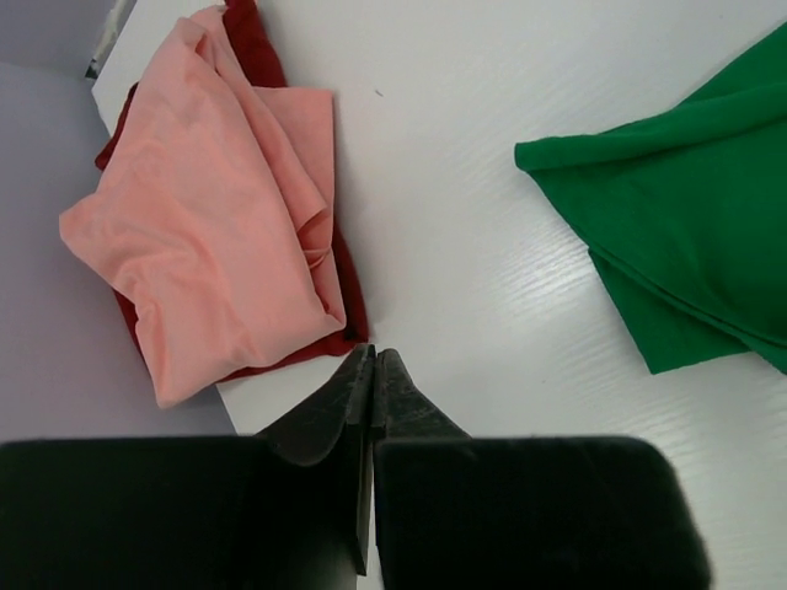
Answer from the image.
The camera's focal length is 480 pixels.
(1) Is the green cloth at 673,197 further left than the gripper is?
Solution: no
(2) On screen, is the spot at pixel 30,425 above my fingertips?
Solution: No.
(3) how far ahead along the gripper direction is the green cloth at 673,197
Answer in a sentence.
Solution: The gripper's remaining advance to be level with the green cloth at 673,197 is 3.6 in.
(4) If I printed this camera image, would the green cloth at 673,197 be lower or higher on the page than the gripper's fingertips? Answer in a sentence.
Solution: In the camera image, the green cloth at 673,197 appears higher than the gripper's fingertips.
